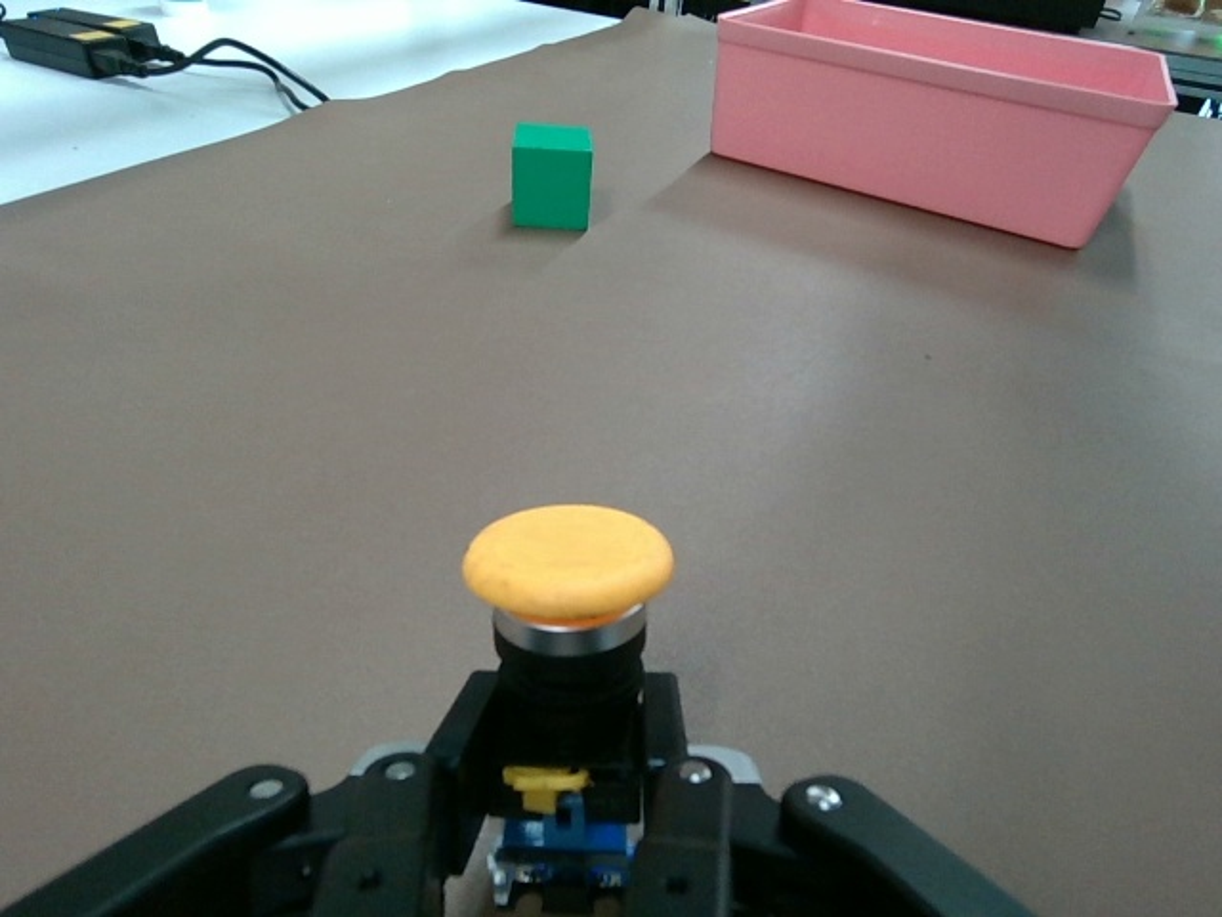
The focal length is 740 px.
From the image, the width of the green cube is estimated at 4.8 centimetres.
